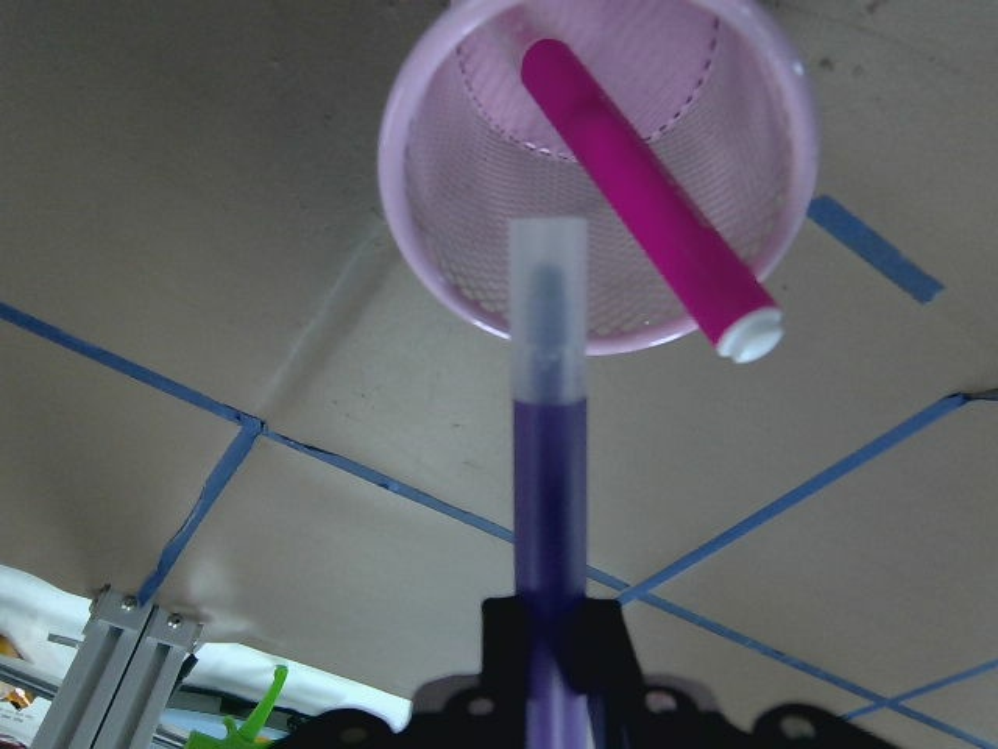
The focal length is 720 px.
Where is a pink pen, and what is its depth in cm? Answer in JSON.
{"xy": [640, 188], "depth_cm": 16.5}
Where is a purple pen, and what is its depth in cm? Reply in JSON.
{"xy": [549, 517], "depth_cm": 14.4}
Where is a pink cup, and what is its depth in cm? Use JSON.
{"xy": [409, 234], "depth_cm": 16.3}
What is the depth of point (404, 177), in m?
0.155
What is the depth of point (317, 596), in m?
0.470
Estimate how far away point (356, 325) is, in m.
0.308
